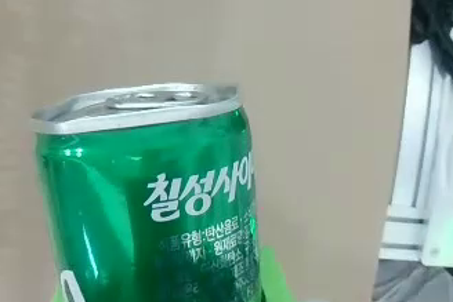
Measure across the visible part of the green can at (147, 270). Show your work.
Real span ≈ 4.5 cm
Opposite edges: (61, 278), (258, 261)
Apparent span = √((258 - 61)² + (278 - 261)²) = 198 px
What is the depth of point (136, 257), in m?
0.101
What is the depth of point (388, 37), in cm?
34.7
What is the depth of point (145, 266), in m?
0.101
